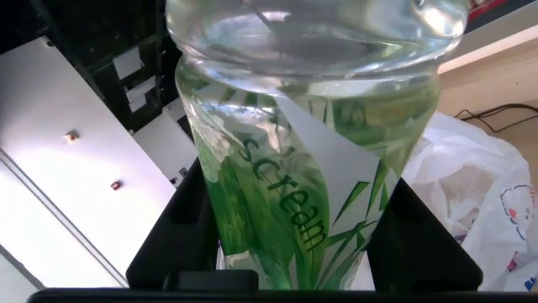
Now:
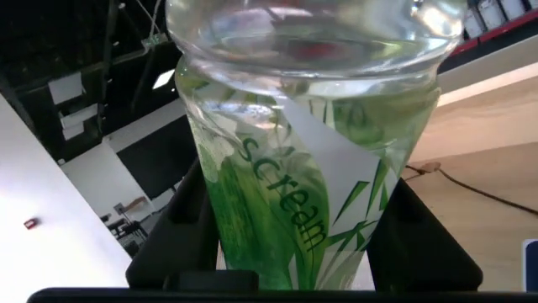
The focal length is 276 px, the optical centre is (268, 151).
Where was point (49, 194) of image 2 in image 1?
[126, 160]
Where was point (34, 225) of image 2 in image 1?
[118, 186]
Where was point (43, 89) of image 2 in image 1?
[109, 66]
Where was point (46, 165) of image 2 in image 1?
[120, 135]
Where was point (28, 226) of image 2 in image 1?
[114, 188]
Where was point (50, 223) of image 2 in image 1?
[131, 185]
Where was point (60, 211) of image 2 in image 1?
[137, 175]
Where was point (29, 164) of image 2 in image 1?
[107, 135]
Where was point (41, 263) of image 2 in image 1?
[128, 220]
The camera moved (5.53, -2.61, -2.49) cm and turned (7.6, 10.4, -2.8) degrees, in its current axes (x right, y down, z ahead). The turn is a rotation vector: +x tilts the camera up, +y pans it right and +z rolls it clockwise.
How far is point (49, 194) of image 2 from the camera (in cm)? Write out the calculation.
In image 1: (126, 160)
Lens distortion: small
With the camera's turn undone = (126, 160) rotated by (-7.6, -10.4, 2.8) degrees = (52, 191)
Shift in x = 52 − 49 = 3 px, too small to triangulate
Depth by eye ≈ 285.7 cm
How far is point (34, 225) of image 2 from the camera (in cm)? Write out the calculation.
In image 1: (118, 186)
Lens distortion: small
With the camera's turn undone = (118, 186) rotated by (-7.6, -10.4, 2.8) degrees = (37, 221)
Shift in y = 221 − 225 = -4 px, too small to triangulate
Depth by eye ≈ 273.4 cm
